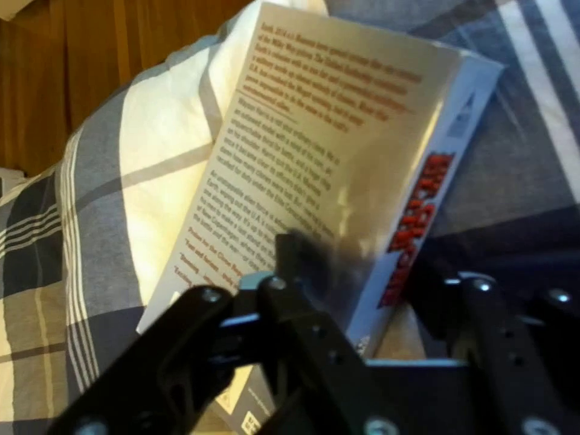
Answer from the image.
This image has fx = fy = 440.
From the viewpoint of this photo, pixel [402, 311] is 16.4 centimetres away.
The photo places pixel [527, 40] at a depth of 14.2 centimetres.
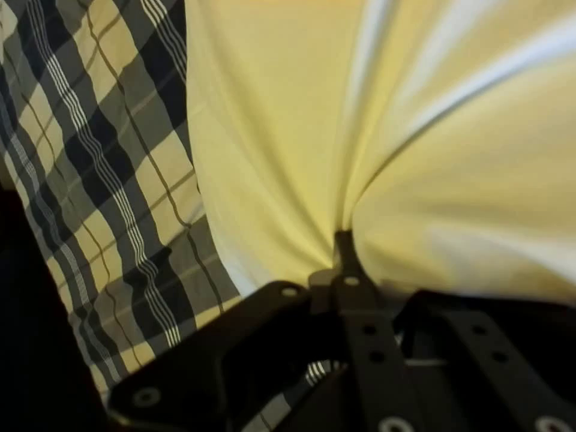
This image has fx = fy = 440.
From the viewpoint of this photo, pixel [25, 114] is 103.5 centimetres away.
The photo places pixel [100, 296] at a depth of 101.6 centimetres.
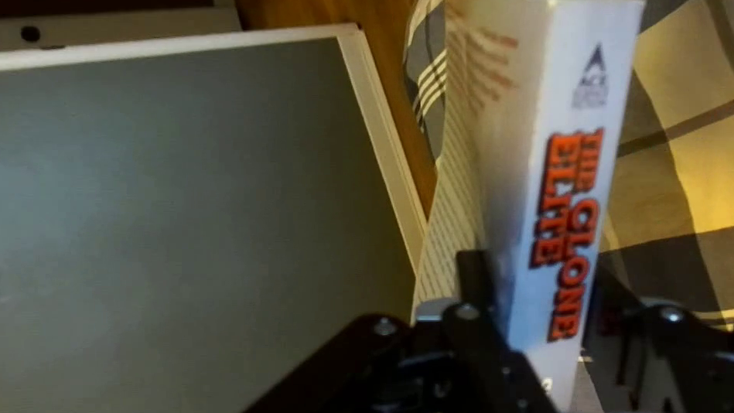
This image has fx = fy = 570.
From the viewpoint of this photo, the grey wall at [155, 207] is 172.6 centimetres away.
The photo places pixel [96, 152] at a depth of 169.8 centimetres.
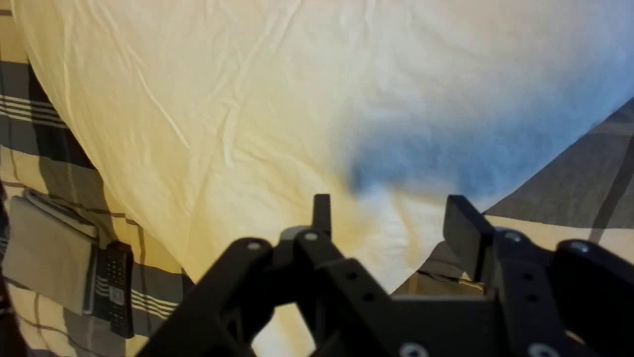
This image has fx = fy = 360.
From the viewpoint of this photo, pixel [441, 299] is 9.7 centimetres away.
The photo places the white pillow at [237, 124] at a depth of 20.3 centimetres.
